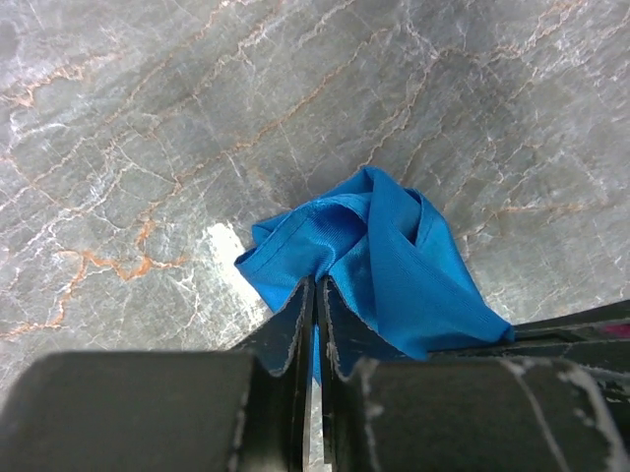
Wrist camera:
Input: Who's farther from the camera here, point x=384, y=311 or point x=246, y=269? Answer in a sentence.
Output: Comparing how far point x=384, y=311 and point x=246, y=269 are from the camera, the farther is point x=246, y=269.
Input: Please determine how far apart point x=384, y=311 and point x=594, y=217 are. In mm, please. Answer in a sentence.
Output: The distance of point x=384, y=311 from point x=594, y=217 is about 116 mm.
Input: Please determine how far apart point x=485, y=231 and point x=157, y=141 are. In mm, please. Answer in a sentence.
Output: Point x=157, y=141 lies at a distance from point x=485, y=231 of about 148 mm.
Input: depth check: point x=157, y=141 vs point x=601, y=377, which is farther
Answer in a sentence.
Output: Of point x=157, y=141 and point x=601, y=377, the more remote from the camera is point x=157, y=141.
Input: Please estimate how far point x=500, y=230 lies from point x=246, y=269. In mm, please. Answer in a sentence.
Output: Between point x=500, y=230 and point x=246, y=269, the distance is 112 mm.
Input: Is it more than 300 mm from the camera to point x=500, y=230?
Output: Nope.
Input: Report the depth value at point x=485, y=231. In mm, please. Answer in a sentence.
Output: The distance between the lens and point x=485, y=231 is 172 mm.
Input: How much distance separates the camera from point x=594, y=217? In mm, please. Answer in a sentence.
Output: Measured from the camera, point x=594, y=217 is 172 mm away.
